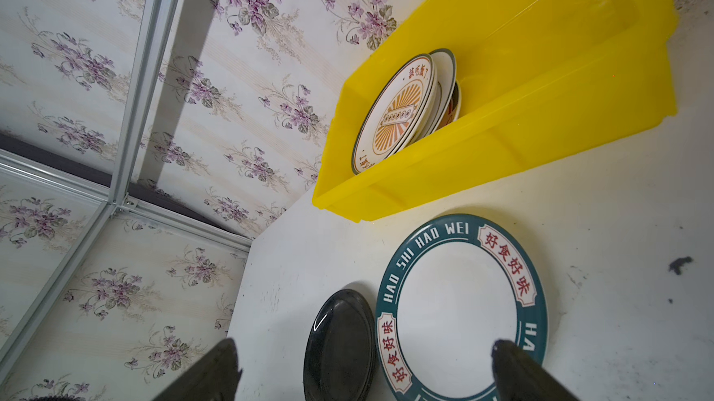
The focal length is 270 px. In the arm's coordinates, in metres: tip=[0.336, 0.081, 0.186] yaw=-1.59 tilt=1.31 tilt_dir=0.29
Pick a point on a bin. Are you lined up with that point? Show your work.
Bin: at (515, 147)
Where the gripper would land if lowered vertically: (558, 393)
Offset right in the picture ≈ 0.052 m (measured parallel to the ground, though from here the point appears left of the landing spot)
Offset up in the picture ≈ 0.159 m
Picture right, in the arm's axes = (cos(yaw), sin(yaw)) = (cos(-1.59), sin(-1.59)) = (-0.019, -1.000)
Picture up, in the arm's axes = (-sin(yaw), cos(yaw)) = (1.000, -0.019)
Move = offset right · picture right + offset up · picture up = 0.052 · (-0.019, -1.000) + 0.159 · (1.000, -0.019) = (0.158, -0.055) m
New position = tip + move = (0.336, 0.081) + (0.158, -0.055) = (0.494, 0.026) m
Length of the move = √(0.158² + (-0.055)²) = 0.167 m
Lined up (within 0.02 m)? 0.167 ≥ 0.02, so no
